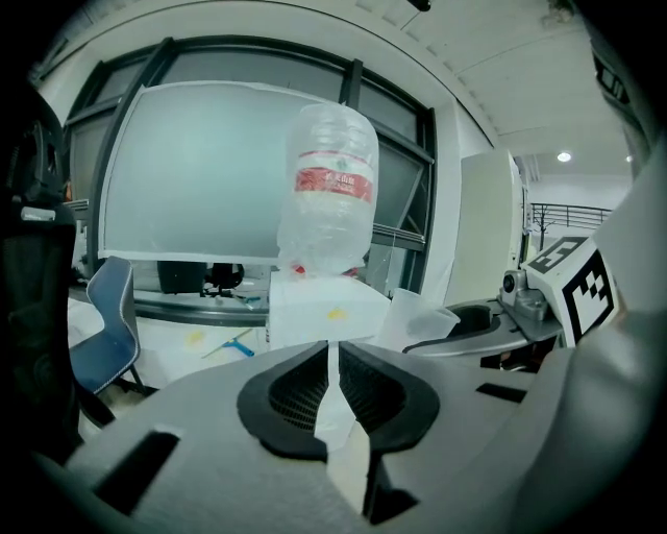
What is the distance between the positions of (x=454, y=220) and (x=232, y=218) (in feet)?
5.300

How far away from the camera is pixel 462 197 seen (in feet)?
3.336

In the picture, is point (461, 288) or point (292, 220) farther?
point (461, 288)

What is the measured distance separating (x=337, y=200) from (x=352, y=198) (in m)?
0.039

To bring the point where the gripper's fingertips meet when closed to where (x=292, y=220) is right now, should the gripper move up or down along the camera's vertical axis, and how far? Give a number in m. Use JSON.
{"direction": "up", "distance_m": 0.156}

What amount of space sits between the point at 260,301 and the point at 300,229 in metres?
1.115

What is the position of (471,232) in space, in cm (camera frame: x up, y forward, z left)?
(25.5, 96.0, -104.7)

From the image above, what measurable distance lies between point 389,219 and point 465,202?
2.211 feet

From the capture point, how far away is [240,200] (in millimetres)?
805

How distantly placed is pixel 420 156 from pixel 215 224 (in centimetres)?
169.6

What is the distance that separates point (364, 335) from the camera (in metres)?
0.379

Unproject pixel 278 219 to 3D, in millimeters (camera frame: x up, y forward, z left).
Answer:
(279, 907, 334)

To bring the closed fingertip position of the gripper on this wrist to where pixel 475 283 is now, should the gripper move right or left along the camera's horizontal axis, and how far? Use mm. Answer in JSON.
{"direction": "right", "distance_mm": 1026}

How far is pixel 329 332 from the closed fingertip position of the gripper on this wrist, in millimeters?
248

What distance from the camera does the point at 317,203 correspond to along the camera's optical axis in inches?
12.99

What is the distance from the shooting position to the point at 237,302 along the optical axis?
1110mm

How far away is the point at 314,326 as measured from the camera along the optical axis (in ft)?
1.059

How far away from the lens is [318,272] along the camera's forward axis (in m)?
0.393

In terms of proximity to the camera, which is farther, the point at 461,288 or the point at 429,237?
the point at 429,237

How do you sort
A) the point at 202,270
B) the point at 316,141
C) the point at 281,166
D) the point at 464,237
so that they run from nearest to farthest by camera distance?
the point at 316,141 → the point at 281,166 → the point at 464,237 → the point at 202,270

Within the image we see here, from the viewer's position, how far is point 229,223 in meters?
0.811

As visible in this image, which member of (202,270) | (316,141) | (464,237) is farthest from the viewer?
(202,270)

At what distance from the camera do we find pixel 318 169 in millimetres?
318

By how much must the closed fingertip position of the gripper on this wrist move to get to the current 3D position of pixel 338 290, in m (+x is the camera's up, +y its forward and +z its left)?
(-0.006, 0.261, -0.003)

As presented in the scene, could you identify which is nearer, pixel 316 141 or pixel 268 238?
pixel 316 141

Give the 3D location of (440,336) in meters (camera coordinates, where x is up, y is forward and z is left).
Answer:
(-0.066, 0.123, -0.099)

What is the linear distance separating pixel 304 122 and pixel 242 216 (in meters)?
0.707
